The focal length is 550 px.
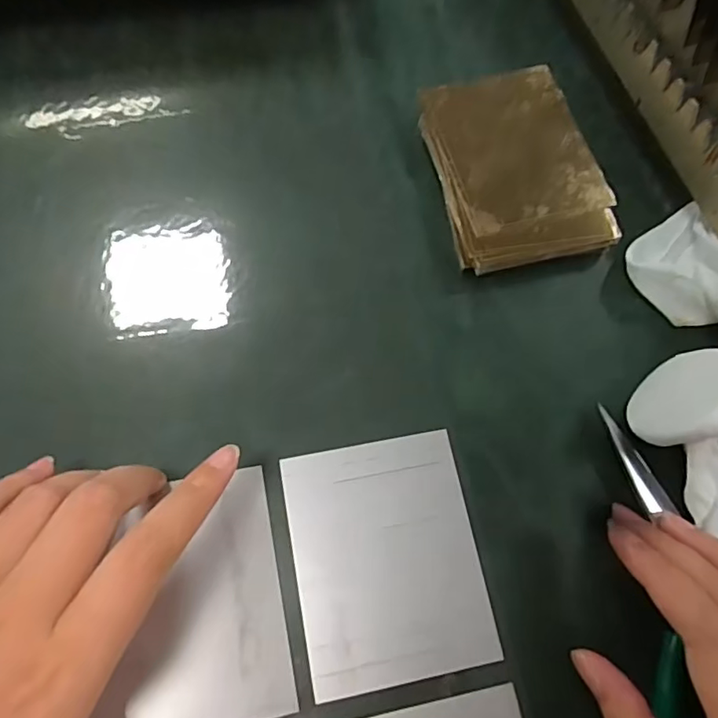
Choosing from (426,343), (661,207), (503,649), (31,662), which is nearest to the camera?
(31,662)

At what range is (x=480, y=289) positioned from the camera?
291 mm

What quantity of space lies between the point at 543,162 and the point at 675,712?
0.861 ft

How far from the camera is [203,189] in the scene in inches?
11.94

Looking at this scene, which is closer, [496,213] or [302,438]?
[302,438]

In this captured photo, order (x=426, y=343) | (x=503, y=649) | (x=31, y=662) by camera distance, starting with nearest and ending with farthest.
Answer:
1. (x=31, y=662)
2. (x=503, y=649)
3. (x=426, y=343)

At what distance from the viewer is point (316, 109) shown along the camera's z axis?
0.33 metres

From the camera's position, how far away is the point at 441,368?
0.27 meters

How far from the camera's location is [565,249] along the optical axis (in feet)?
0.95

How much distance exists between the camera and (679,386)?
250 millimetres

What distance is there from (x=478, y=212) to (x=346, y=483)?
0.15 meters

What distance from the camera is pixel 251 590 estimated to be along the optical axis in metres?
0.24

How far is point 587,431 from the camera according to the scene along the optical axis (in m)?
0.27

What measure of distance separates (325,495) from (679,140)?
0.26 m

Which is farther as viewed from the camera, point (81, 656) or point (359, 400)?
point (359, 400)

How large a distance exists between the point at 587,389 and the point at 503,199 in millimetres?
108

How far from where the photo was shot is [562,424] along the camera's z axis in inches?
10.47

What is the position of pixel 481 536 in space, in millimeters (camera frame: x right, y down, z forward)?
(55, 80, 248)

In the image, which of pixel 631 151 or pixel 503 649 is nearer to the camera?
pixel 503 649

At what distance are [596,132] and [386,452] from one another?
0.23 m

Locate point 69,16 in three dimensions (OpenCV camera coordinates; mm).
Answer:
(-175, -208, 334)

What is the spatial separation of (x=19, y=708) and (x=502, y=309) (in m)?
0.25

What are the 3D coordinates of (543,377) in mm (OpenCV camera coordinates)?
(91, 9, 273)
